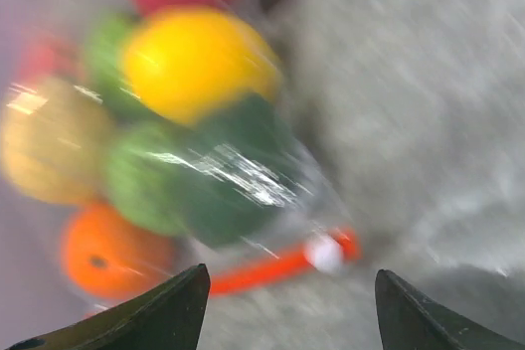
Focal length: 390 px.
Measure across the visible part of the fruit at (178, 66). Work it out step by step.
Actual size: about 8.4 cm
Opposite edges: (125, 84), (261, 39)
Size in pixels = sqrt((261 - 125)^2 + (84 - 39)^2) = 143 px
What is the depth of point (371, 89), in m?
0.209
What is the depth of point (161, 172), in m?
0.223
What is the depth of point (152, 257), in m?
0.273
